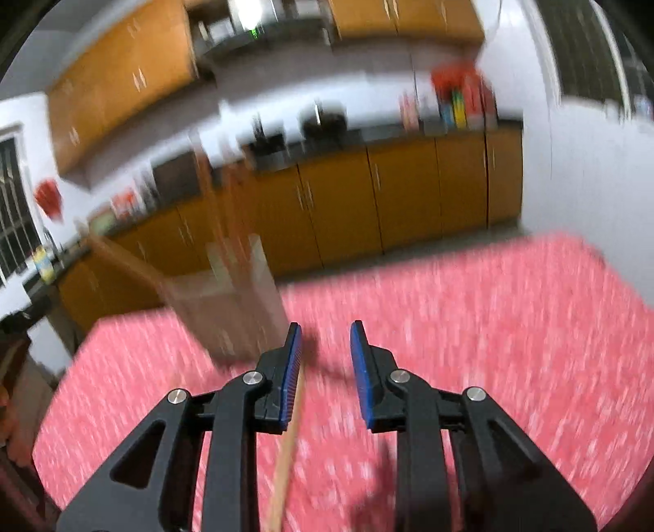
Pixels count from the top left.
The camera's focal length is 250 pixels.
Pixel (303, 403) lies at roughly 0.251 m from the camera.
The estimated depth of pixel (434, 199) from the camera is 1.380 m.
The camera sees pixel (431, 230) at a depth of 1.482 m.
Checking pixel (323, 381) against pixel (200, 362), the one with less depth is pixel (323, 381).
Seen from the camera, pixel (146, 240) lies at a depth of 1.343 m.
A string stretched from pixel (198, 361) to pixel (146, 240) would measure 1.445 m.
